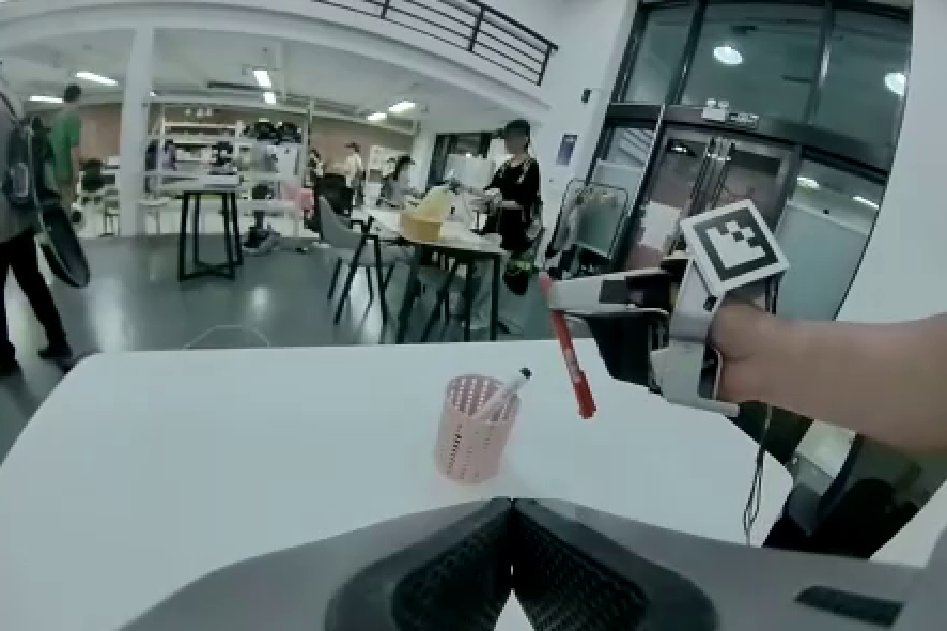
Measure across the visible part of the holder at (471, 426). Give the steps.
Real size ≈ 12.9 cm
Edges: (455, 480), (490, 377)
Size in the image = √((490 − 455)² + (480 − 377)²) = 109 px
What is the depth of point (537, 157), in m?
4.762
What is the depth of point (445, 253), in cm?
171.9
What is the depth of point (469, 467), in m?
0.350
